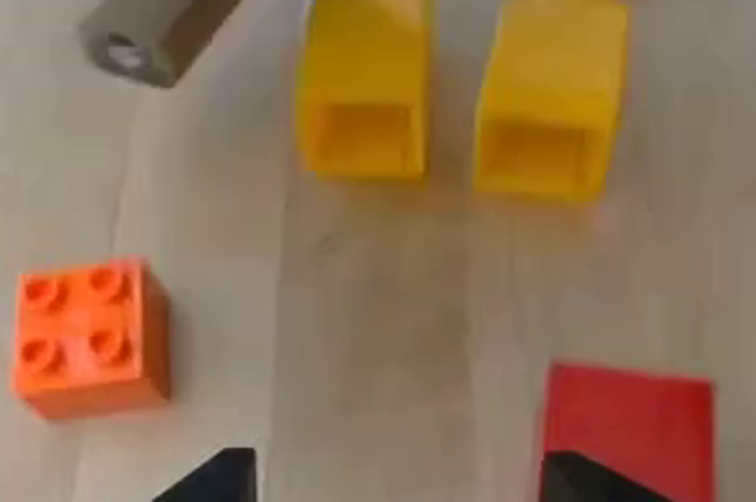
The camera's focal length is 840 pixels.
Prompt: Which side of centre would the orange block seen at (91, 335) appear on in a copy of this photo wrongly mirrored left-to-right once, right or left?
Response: Right

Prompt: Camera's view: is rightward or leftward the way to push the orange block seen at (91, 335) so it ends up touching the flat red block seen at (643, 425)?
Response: Rightward

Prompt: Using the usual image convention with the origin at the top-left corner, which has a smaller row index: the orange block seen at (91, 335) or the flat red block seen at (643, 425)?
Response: The orange block

